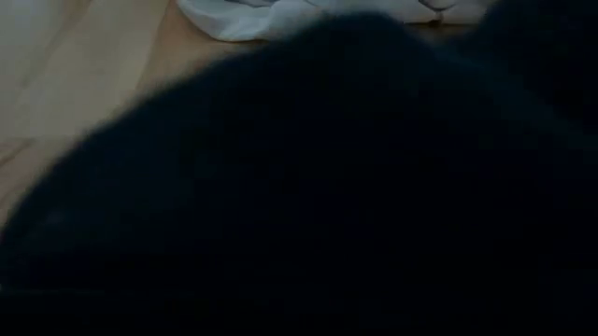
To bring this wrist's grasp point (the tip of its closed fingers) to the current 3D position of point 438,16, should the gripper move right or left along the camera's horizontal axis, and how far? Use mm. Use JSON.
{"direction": "right", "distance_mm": 98}

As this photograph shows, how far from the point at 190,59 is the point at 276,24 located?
0.201 ft

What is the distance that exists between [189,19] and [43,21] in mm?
76

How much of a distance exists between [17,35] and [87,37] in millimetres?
31

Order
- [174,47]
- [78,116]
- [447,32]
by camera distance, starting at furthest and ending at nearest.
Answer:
1. [447,32]
2. [174,47]
3. [78,116]

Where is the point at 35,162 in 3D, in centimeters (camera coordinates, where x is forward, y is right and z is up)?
(11.0, -9.7, 0.2)

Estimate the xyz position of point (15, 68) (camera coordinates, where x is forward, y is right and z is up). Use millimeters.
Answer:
(139, -132, 47)

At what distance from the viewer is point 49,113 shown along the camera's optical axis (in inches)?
4.94

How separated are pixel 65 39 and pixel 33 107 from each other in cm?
5.4

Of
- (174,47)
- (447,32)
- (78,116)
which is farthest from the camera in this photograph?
(447,32)

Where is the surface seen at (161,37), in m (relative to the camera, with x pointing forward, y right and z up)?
(0.173, -0.080, 0.076)

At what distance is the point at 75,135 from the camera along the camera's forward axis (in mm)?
120

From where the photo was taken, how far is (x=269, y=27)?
0.19 meters

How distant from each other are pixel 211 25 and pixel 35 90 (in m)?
0.10

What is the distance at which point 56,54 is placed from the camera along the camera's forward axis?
14.9 cm

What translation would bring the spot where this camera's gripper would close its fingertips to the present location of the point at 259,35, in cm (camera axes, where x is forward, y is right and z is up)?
(8.0, -3.7, 10.2)

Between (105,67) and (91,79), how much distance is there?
0.01 metres

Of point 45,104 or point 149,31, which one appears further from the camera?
point 149,31

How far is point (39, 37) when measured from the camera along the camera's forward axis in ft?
0.51

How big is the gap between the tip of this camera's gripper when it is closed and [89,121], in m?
0.11

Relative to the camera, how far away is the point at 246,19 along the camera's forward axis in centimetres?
19.1

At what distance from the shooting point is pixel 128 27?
0.17 metres

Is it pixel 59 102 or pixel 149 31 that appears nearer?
pixel 59 102

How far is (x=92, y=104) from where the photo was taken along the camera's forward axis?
0.435 feet

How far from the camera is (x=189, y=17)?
0.19 m
